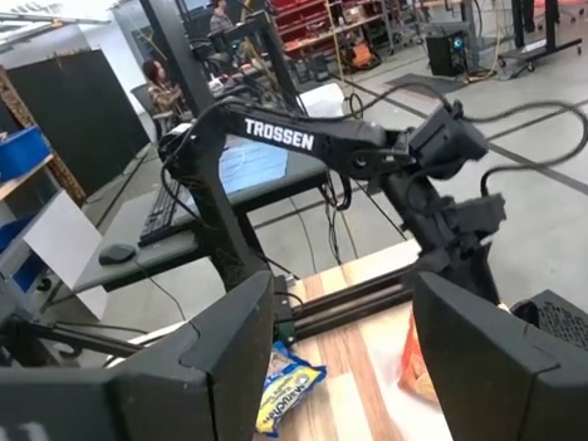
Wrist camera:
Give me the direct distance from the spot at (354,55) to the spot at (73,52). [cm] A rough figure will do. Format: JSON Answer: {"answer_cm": 356}
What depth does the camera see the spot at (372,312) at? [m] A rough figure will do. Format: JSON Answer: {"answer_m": 0.74}
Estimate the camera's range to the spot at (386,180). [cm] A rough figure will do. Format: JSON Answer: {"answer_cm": 50}
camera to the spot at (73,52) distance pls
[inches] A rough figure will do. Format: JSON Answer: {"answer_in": 181}
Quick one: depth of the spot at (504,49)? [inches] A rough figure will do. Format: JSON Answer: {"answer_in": 187}
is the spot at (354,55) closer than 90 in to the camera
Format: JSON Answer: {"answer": false}
